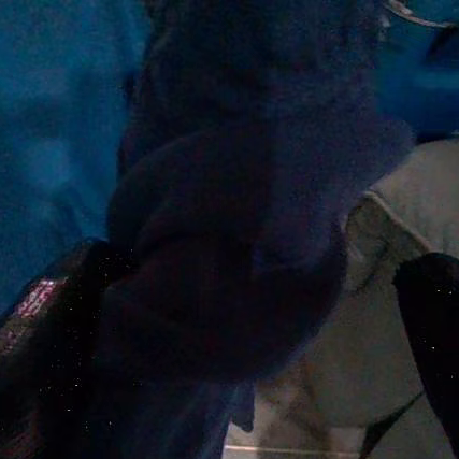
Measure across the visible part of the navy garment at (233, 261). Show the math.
Physical size ~ 4.8 cm
Opposite edges: (110, 236), (340, 283)
Size in pixels = sqrt((340 - 110)**2 + (283 - 236)**2) = 235 px
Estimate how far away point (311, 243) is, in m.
0.08
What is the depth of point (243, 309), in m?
0.08
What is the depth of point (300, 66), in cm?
7.6
